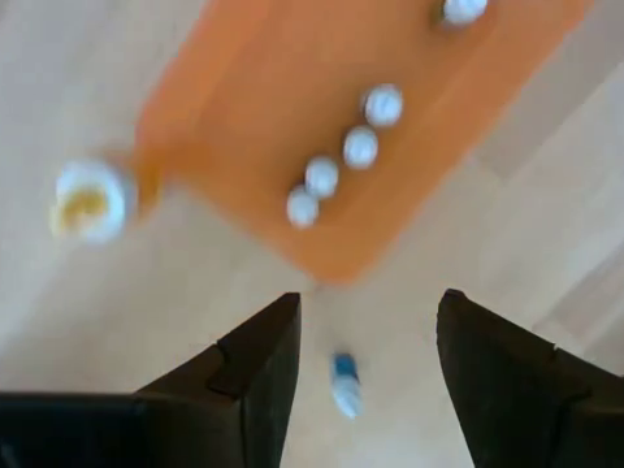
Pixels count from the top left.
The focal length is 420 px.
The orange-topped bottle located at column 90, row 202 is at a depth of 16.0 centimetres.
The blue bottle located at column 345, row 385 sits 27.6 centimetres from the camera.
Depth-wise, the point at column 222, row 256 exceeds the point at column 417, row 34 by 3.7 centimetres.
